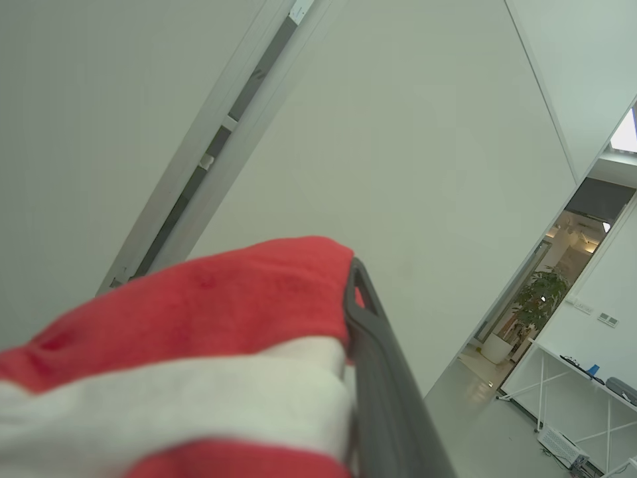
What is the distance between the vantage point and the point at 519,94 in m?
0.727

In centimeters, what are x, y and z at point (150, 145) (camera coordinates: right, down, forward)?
(-22.2, -12.5, 43.3)

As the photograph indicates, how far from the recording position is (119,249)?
46.8 cm

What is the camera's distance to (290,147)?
1.711 feet

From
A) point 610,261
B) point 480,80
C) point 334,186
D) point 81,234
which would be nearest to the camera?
point 81,234

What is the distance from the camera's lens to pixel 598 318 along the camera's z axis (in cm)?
278.3

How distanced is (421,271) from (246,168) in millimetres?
518

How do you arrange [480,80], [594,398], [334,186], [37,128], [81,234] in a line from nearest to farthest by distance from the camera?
[37,128], [81,234], [334,186], [480,80], [594,398]

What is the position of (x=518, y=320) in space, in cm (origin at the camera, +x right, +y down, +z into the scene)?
(248.2, 101.1, 391.6)

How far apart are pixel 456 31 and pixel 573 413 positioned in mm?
3417

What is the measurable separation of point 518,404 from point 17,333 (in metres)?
3.799

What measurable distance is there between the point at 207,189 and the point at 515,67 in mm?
696

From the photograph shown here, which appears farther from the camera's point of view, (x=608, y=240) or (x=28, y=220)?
(x=608, y=240)

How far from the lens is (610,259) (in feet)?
9.495

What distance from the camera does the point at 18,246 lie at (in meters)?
0.407

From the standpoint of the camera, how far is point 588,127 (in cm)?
93.0

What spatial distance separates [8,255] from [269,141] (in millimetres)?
372

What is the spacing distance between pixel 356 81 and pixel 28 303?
22.79 inches

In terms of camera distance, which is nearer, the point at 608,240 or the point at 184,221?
the point at 184,221

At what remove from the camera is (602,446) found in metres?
2.412

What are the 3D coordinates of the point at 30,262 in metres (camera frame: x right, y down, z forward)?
(-0.375, 0.031, 0.420)

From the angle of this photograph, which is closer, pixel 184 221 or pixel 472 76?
pixel 184 221

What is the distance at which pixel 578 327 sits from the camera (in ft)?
9.455
